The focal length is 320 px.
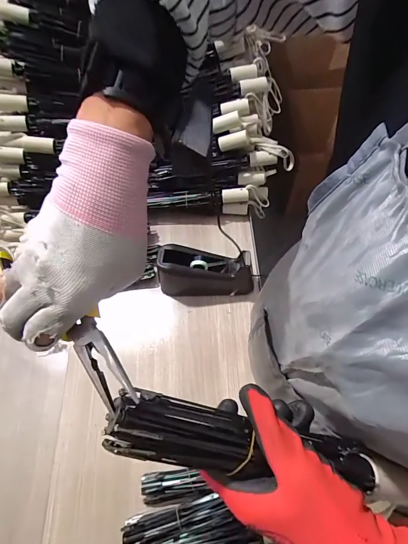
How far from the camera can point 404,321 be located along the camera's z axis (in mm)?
171

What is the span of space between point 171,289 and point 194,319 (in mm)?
83

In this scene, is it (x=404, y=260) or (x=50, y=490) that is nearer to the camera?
(x=404, y=260)

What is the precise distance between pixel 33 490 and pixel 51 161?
645mm

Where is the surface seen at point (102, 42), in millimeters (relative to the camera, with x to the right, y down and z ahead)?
(-64, -143, 197)

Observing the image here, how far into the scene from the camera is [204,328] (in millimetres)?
670

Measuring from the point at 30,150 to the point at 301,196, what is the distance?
0.900 m

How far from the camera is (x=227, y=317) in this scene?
26.75 inches

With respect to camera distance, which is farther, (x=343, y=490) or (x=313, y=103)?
(x=313, y=103)

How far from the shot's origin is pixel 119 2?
0.682 feet

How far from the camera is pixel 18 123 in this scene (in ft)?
2.266

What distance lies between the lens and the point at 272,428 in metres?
0.217

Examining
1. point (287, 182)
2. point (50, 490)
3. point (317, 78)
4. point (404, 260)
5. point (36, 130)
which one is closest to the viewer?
point (404, 260)

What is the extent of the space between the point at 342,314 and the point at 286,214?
1.080m

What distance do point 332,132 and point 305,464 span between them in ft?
6.111

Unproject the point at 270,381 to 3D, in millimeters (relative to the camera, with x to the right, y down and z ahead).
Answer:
(74, 122, 354)

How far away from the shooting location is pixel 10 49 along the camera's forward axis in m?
0.704

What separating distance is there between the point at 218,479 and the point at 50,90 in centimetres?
81.5

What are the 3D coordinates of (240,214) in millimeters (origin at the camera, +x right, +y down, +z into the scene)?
(90, -144, 787)

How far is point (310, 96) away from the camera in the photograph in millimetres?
1521

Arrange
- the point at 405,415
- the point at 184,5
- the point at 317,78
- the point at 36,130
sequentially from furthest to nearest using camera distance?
the point at 317,78 > the point at 36,130 > the point at 184,5 > the point at 405,415

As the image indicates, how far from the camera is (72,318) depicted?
0.205 m

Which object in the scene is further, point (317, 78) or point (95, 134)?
point (317, 78)
